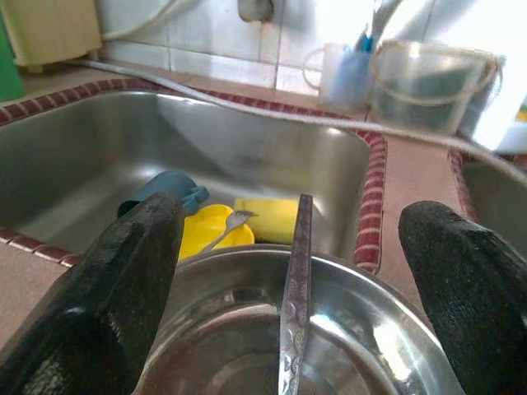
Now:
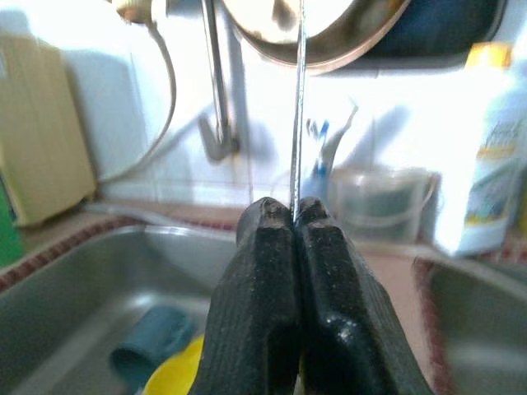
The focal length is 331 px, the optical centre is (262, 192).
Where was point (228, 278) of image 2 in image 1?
on the gripper
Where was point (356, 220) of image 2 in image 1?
[398, 100]
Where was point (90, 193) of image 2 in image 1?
[95, 49]
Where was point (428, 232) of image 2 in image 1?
[469, 126]
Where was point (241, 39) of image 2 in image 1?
out of view
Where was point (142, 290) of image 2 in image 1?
[147, 162]
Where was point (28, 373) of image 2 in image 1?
[33, 215]
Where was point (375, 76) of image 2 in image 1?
out of view
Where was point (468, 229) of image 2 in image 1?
[518, 124]
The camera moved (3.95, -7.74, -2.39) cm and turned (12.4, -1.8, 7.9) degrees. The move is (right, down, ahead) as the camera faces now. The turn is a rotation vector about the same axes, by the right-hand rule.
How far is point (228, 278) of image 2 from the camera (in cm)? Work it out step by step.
Match in image 1: it moves with the camera, so can't triangulate
Depth ≈ 6.4 cm
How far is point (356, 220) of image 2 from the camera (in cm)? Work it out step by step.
Match in image 1: (398, 100)
Lens distortion: small
Without the rotation = (398, 100) rotated by (-12.4, 1.8, -7.9) degrees = (396, 155)
Shift in y = 155 - 220 = -65 px
Pixels from centre = 155 - 192 = -37 px
Depth = (focal length · move down - pixels from centre · move ahead) / shift = (331 · (-7.74) - (-37) · (-2.39)) / (-65) = (-2561.94 - 88.43) / (-65) = -2650.37 / (-65) = 40.8 cm
